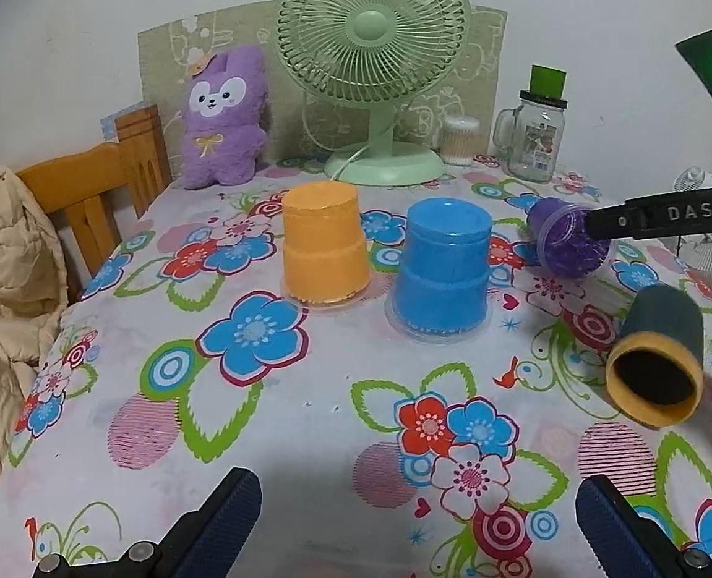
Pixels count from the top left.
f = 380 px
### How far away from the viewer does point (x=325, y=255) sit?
0.256m

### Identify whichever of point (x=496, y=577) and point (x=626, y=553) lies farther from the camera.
point (x=496, y=577)

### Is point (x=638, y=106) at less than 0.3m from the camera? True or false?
false

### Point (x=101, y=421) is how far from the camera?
0.207m

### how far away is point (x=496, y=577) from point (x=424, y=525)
0.043m

